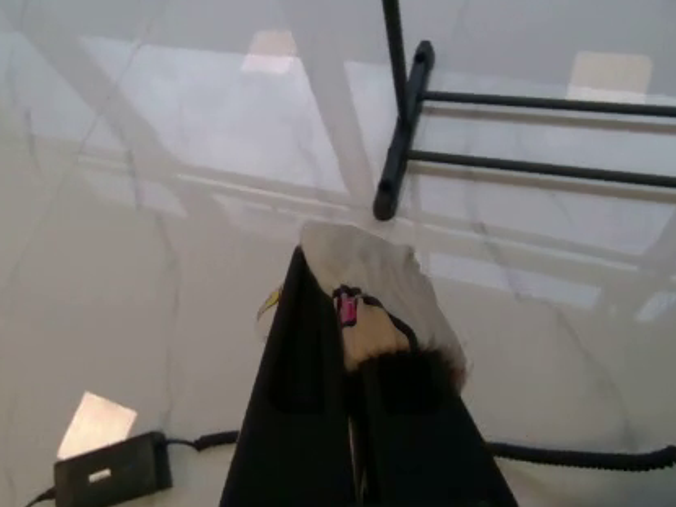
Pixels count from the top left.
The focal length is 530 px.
(1) Is point (x=48, y=328) more distant from the camera than 47 cm?
A: No B: Yes
Solution: B: Yes
(2) Is point (x=373, y=131) more distant from the camera than 57 cm?
A: Yes B: No
Solution: A: Yes
(3) Is point (x=541, y=458) more distant from the camera than 100 cm?
A: Yes B: No
Solution: B: No
(4) Is point (x=425, y=72) more distant from the camera than 200 cm?
A: No B: Yes
Solution: A: No
(5) Is point (x=254, y=201) more distant from the camera than 70 cm?
A: No B: Yes
Solution: B: Yes
(6) Is point (x=176, y=124) more distant from the camera than 80 cm?
A: No B: Yes
Solution: B: Yes
(7) distance from camera to point (x=228, y=67)?
A: 121.0 cm B: 31.3 cm C: 49.1 cm D: 77.1 cm
Solution: A: 121.0 cm
